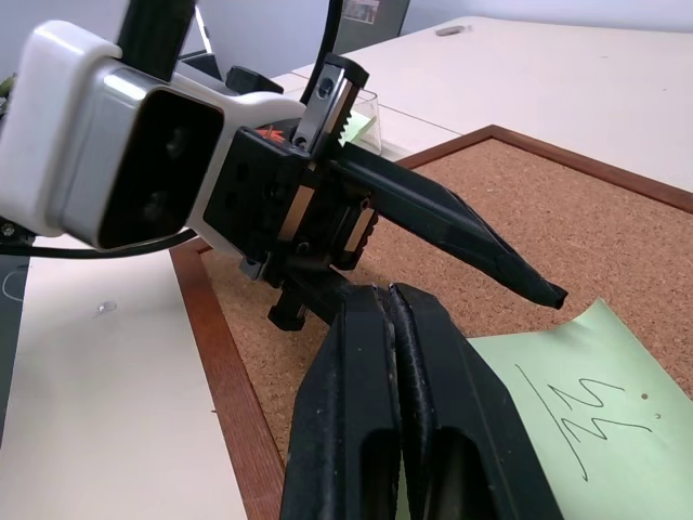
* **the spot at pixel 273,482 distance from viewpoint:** 0.157 metres
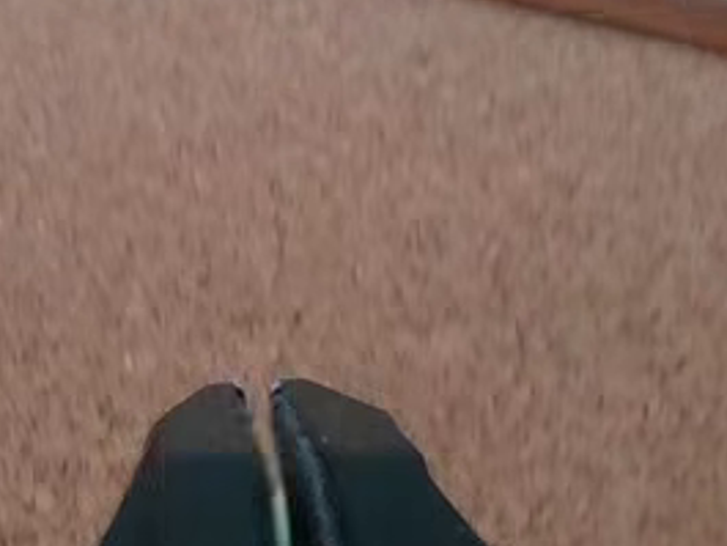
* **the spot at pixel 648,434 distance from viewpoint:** 0.132 metres
